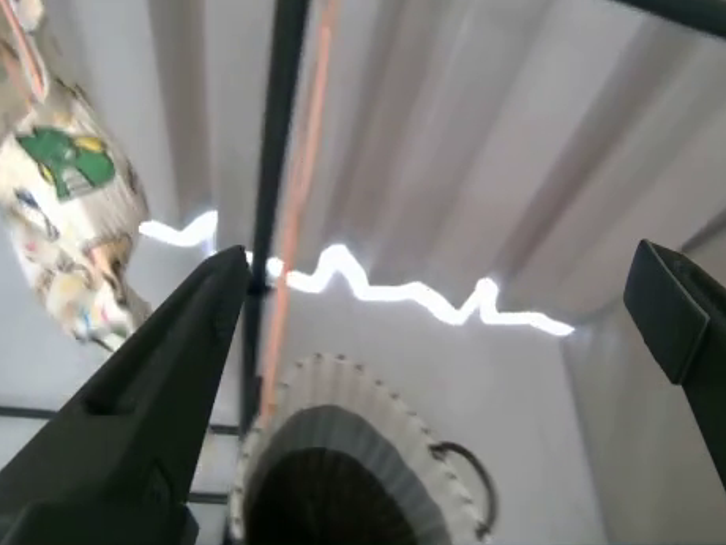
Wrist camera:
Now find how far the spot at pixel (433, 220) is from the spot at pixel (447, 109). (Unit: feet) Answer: 1.2 feet
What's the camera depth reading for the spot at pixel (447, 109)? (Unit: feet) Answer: 3.3 feet
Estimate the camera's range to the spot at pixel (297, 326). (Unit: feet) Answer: 4.4 feet
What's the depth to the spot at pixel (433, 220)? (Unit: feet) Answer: 4.3 feet
